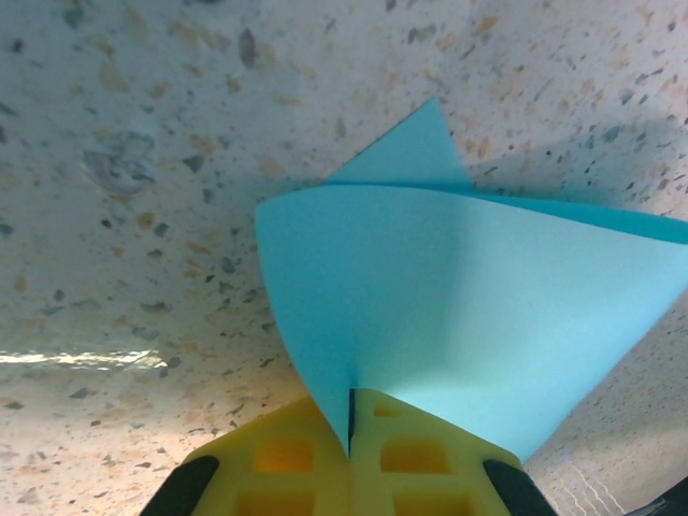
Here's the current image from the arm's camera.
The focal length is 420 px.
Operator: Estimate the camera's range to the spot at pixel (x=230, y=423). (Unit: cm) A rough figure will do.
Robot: 9 cm
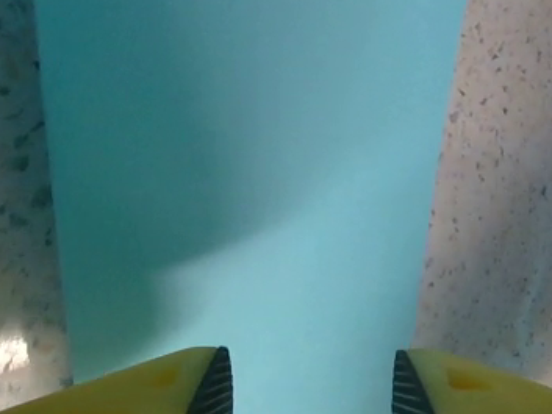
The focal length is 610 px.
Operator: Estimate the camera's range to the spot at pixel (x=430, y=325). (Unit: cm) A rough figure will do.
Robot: 19 cm
